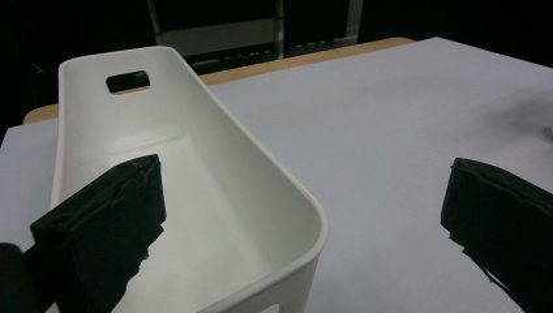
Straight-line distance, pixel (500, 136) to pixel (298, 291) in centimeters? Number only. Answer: 34.7
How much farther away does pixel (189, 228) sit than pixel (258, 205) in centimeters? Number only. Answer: 4.8
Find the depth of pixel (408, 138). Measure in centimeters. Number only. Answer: 32.9
